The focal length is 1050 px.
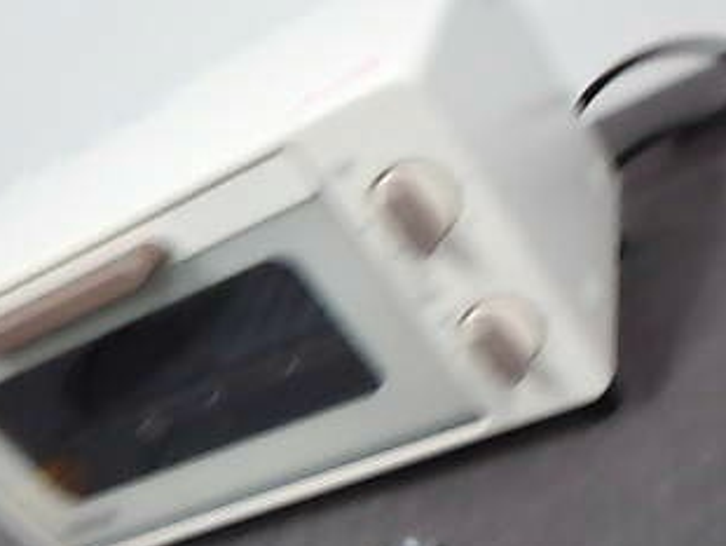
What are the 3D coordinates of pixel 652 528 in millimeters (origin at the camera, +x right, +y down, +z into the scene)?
(123, 108, 436)

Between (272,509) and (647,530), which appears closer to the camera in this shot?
(647,530)

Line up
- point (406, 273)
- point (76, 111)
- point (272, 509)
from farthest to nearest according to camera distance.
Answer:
point (76, 111) > point (272, 509) > point (406, 273)

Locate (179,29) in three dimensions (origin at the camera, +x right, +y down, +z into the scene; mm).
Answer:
(-144, -190, 862)

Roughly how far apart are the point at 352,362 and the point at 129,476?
0.541 ft

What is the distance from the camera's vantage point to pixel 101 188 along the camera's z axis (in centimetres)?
55.6

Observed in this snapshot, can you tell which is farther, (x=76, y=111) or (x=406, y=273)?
(x=76, y=111)

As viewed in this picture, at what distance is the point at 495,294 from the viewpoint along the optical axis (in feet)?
1.519

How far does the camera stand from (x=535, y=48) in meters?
0.583

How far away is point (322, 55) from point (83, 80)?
17.35 inches

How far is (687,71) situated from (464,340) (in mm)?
417

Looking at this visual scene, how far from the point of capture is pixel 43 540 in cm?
62.8

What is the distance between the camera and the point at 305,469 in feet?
1.812

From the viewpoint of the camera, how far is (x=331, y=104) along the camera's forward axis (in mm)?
436

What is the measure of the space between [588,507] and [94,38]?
596mm

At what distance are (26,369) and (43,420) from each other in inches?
1.54

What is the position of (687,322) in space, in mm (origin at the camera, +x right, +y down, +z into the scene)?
(169, 25, 542)

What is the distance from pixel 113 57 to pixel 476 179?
0.530 meters

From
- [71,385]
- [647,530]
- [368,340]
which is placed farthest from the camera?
[71,385]

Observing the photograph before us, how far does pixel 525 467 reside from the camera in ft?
1.695

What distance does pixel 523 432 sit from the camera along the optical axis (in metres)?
0.542

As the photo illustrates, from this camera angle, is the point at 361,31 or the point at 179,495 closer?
the point at 361,31

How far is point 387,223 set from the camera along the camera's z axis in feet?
1.478
